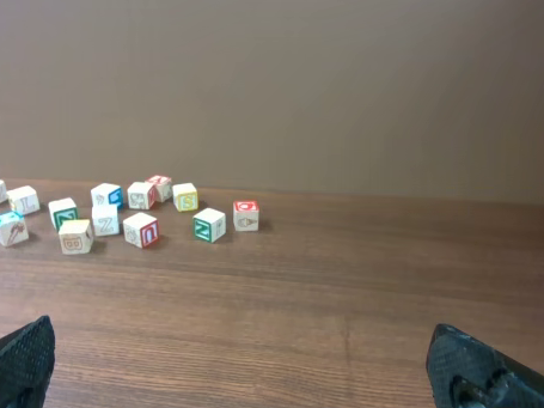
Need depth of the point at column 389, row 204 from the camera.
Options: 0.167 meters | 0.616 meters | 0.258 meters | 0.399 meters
0.616 meters
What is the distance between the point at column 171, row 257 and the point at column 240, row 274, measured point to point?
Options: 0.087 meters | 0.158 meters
0.087 meters
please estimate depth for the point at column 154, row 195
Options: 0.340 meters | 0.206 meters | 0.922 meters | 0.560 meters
0.560 meters
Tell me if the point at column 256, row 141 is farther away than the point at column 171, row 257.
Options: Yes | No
Yes
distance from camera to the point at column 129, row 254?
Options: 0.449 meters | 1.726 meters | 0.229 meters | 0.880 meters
0.449 meters
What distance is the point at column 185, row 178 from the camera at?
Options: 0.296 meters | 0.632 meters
0.632 meters
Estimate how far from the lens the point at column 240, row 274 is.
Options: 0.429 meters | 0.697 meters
0.429 meters
